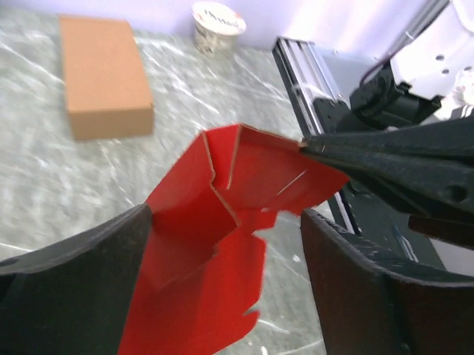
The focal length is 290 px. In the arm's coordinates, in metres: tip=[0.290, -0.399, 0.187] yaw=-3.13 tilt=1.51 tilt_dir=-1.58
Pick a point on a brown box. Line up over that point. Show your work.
Brown box: pixel (109, 99)
Where the gripper would land: (187, 296)
Error right in the image ≈ -0.116 m
Error up in the image ≈ 0.191 m
Image right, in the arm's axes = (cos(yaw), sin(yaw)) = (cos(-3.13), sin(-3.13)) = (-1.000, -0.012)
Image up, in the arm's axes = (-sin(yaw), cos(yaw)) = (0.012, -1.000)
Move = error right × image right + error up × image up = -0.116 × (-1.000, -0.012) + 0.191 × (0.012, -1.000) = (0.118, -0.190) m
Target = tip + move = (0.290, -0.399) + (0.118, -0.190) = (0.408, -0.589) m
Length of the move = √(0.118² + (-0.190)²) = 0.224 m
Lined up before the move (within 0.02 m)? 0.224 ≥ 0.02, so no
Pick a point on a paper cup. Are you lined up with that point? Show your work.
Paper cup: pixel (219, 26)
Where the gripper would land: (187, 296)
Error right in the image ≈ 0.003 m
Error up in the image ≈ 0.416 m
Image right, in the arm's axes = (cos(yaw), sin(yaw)) = (cos(-3.13), sin(-3.13)) = (-1.000, -0.012)
Image up, in the arm's axes = (-sin(yaw), cos(yaw)) = (0.012, -1.000)
Move = error right × image right + error up × image up = 0.003 × (-1.000, -0.012) + 0.416 × (0.012, -1.000) = (0.002, -0.416) m
Target = tip + move = (0.290, -0.399) + (0.002, -0.416) = (0.292, -0.815) m
Length of the move = √(0.002² + (-0.416)²) = 0.416 m
Lined up (within 0.02 m)? 0.416 ≥ 0.02, so no
